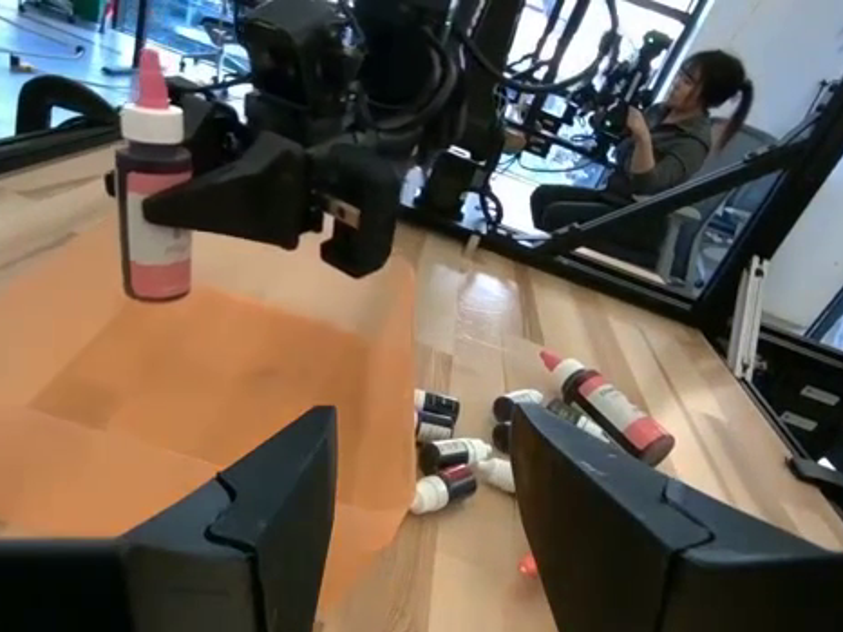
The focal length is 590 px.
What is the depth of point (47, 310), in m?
0.29
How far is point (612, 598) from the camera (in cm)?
7.0
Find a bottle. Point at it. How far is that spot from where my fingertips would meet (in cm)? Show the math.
Where the fingertips would meet: pixel (429, 435), depth ≈ 11.0 cm
Bottle: pixel (151, 162), depth ≈ 27.2 cm
Forward = object depth - fingertip depth = 27.2 - 11.0 = 16.2 cm
Right of the fingertips ≈ -11.4 cm
Down from the fingertips ≈ -9.8 cm
Total distance = sqrt(forward^2 + right^2 + down^2) = sqrt(16.2^2 + (-11.4)^2 + (-9.8)^2) = 22.1 cm
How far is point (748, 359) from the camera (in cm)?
64.6
